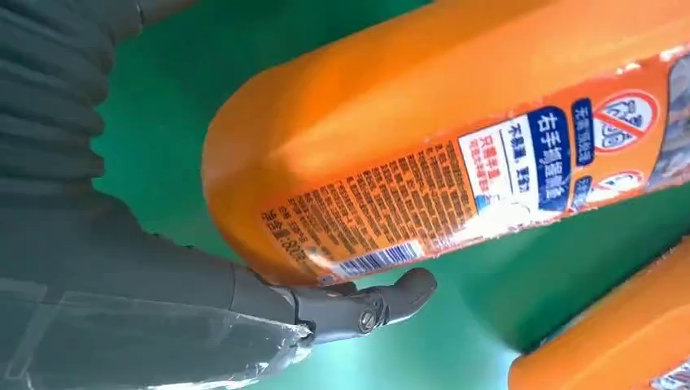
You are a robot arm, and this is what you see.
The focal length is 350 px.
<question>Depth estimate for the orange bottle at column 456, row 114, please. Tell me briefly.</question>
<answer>The camera sees the orange bottle at column 456, row 114 at a depth of 8.8cm.</answer>
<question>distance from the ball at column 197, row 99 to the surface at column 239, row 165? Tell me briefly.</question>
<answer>I don't see any ball in this image.</answer>
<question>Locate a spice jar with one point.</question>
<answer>I can't find the spice jar in this picture.</answer>
